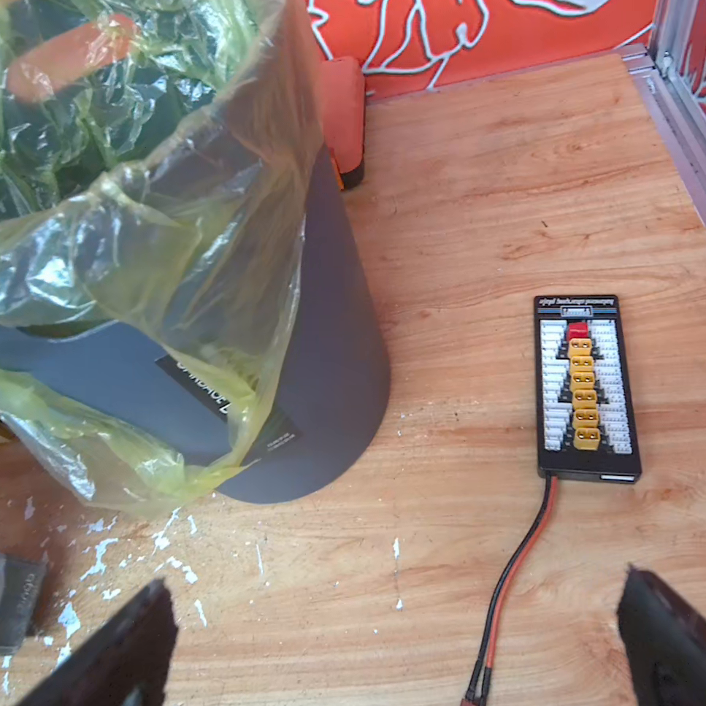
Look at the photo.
If we only count the gripper's forward direction, how far is the black connector board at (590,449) from the fingertips?
[A] 8.5 centimeters
[B] 5.4 centimeters
[C] 13.4 centimeters
[D] 21.1 centimeters
=> [D] 21.1 centimeters
The gripper needs to line up with the black connector board; what side-to-side move does that take?
[A] left 13.4 centimeters
[B] right 13.4 centimeters
=> [B] right 13.4 centimeters
